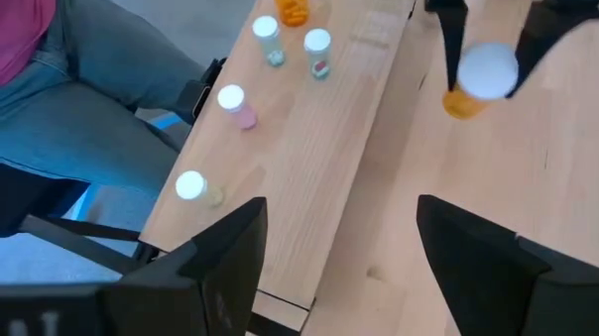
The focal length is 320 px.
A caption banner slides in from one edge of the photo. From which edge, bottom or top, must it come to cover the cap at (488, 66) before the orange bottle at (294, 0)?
bottom
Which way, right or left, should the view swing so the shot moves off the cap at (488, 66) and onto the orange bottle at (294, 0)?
left
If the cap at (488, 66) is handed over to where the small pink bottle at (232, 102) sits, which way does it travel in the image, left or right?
left
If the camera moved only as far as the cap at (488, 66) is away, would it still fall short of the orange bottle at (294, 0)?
yes
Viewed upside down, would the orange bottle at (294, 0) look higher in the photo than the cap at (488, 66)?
no
